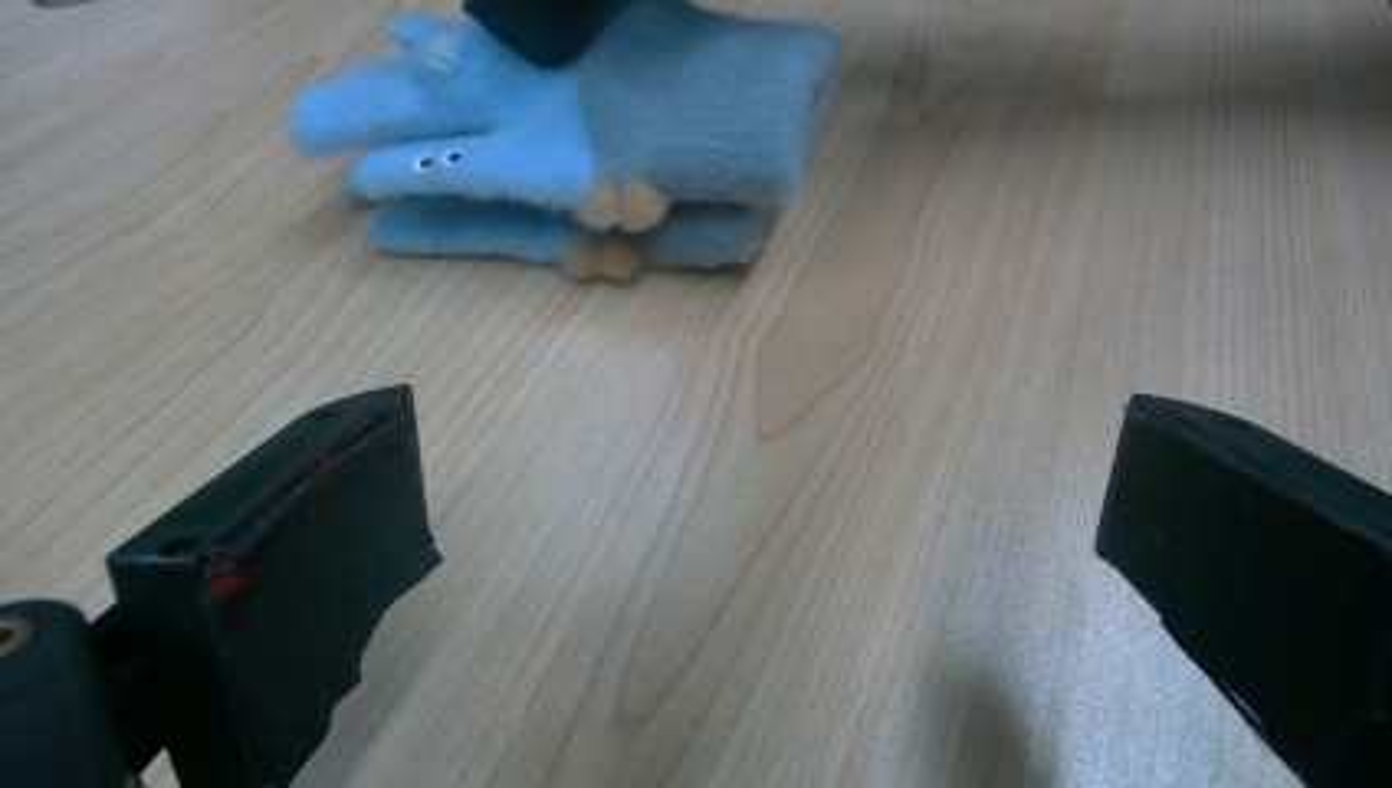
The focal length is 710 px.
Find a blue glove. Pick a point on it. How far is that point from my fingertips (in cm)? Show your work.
Where the fingertips would meet: pixel (760, 435), depth ≈ 11.2 cm
Blue glove: pixel (707, 238), depth ≈ 16.5 cm
Ahead = object depth − fingertip depth = 16.5 − 11.2 = 5.3 cm
Right of the fingertips ≈ -0.7 cm
Down from the fingertips ≈ -4.3 cm
Total distance = √(ahead² + right² + down²) = √(5.3² + (-0.7)² + (-4.3)²) = 6.9 cm
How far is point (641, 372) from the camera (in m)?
0.154
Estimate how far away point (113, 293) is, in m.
0.182
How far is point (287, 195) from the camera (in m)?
0.207
